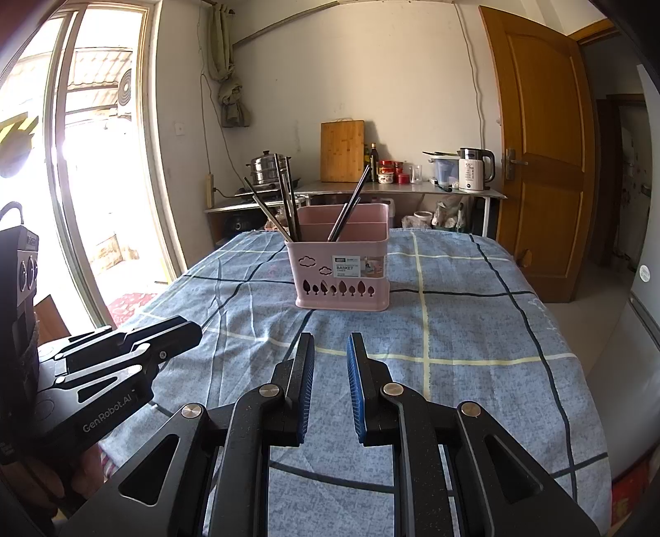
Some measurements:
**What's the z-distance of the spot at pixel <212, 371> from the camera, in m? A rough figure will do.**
~0.28 m.

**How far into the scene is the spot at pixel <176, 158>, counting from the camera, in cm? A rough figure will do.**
~124 cm.

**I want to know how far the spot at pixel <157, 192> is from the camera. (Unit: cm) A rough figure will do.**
~123 cm.

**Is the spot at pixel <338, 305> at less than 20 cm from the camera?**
No.

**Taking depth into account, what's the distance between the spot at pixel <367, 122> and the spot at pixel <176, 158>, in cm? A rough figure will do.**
~127 cm.

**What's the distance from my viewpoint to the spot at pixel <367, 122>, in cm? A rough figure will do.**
~148 cm.

